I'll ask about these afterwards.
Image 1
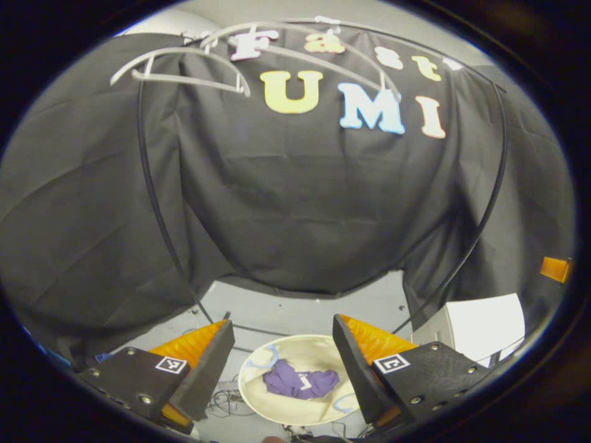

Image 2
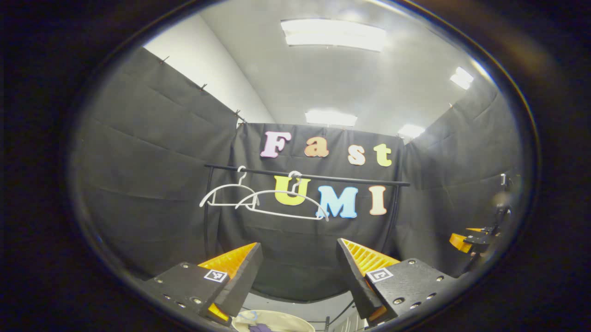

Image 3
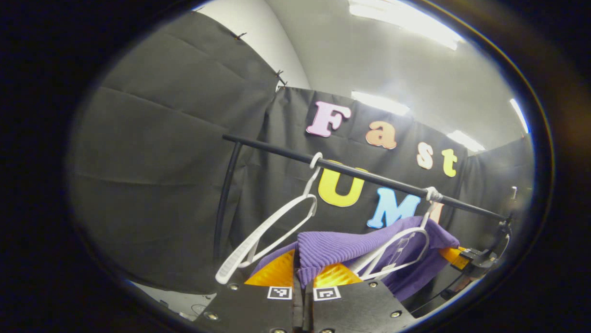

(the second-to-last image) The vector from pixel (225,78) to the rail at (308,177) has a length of 186.6 centimeters.
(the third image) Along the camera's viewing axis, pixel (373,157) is 95.8 centimeters out.
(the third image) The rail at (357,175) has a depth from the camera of 26.3 centimeters.
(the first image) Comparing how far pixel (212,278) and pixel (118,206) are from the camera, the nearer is pixel (118,206).
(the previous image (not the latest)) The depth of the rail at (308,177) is 54.6 centimeters.
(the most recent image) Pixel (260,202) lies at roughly 92.7 centimeters from the camera.
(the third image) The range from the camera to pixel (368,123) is 102.3 centimeters.
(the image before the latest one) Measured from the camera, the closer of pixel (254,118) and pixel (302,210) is pixel (302,210).
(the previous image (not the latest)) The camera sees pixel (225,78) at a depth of 140.0 centimeters.
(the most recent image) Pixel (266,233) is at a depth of 86.7 centimeters.
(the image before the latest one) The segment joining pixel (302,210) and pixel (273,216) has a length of 25.0 centimeters.
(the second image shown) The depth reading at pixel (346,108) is 285.7 centimeters.
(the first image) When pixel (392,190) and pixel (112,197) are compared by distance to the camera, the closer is pixel (112,197).
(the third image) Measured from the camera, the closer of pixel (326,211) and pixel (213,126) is pixel (213,126).
